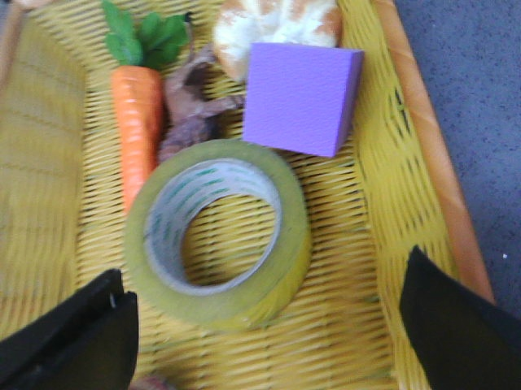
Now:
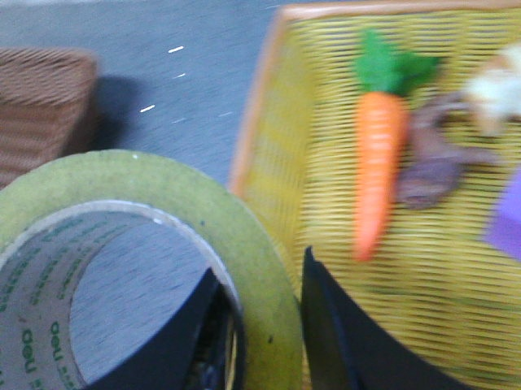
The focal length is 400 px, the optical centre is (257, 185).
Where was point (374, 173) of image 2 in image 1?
[130, 152]
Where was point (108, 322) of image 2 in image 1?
out of view
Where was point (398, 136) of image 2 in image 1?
[153, 107]
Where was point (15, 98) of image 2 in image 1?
out of view
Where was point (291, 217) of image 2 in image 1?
[67, 222]
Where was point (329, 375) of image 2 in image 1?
on the gripper
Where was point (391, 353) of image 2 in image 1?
on the gripper
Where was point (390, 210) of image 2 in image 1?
hidden
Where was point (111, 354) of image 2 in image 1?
out of view
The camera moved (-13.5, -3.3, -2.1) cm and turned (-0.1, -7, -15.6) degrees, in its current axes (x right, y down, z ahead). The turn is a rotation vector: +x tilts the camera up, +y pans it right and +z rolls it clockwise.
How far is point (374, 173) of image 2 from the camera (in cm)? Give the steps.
Same point in image 1: (130, 152)
Lens distortion: small
Corrected for the turn = (130, 152) rotated by (0.1, 7, 15.6) degrees = (195, 127)
Shift in x = 195 - 374 = -179 px
Pixels from centre = 195 - 257 = -62 px
Depth = (focal length · move right - pixels from centre · move ahead) / shift = (400 · (-13.5) - (-62) · (-2.1)) / (-179) = (-5400 - 130.2) / (-179) = -5530.2 / (-179) = 30.9 cm
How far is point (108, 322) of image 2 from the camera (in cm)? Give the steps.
Same point in image 1: out of view, so can't triangulate
Estimated depth ≈ 34.0 cm
